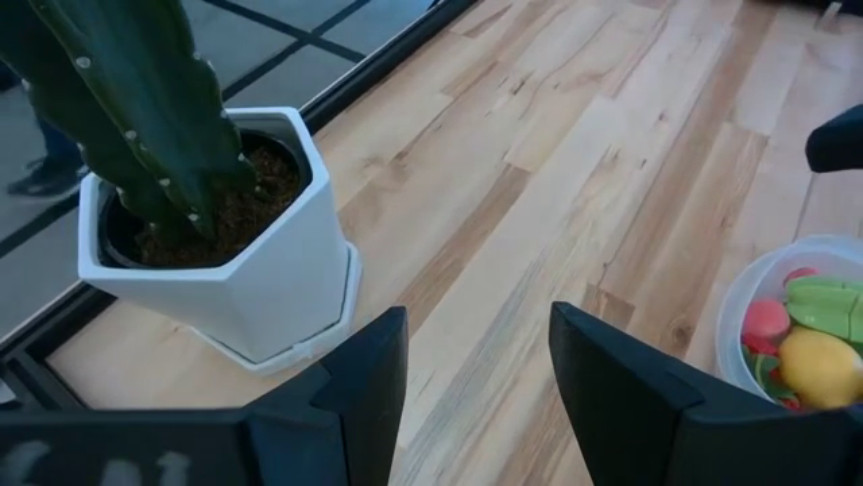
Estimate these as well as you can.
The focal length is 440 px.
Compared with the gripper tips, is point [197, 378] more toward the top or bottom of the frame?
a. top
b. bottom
b

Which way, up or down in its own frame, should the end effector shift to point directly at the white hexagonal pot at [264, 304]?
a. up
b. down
b

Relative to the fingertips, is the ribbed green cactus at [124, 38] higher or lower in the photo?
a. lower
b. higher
b

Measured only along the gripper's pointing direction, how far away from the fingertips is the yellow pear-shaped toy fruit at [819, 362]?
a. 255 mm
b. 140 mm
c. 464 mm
b

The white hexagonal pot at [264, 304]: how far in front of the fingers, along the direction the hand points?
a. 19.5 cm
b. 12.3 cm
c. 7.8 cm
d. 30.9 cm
b

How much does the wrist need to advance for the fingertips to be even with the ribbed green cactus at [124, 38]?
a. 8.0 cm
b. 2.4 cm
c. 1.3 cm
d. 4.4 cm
a

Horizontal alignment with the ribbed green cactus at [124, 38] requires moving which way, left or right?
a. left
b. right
a

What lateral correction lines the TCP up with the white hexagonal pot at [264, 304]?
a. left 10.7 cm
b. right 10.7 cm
a

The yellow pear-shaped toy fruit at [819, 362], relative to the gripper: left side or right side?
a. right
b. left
a

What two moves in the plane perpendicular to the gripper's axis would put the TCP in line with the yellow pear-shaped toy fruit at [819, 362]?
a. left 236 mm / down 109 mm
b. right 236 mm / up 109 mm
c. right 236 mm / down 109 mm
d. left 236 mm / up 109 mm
c

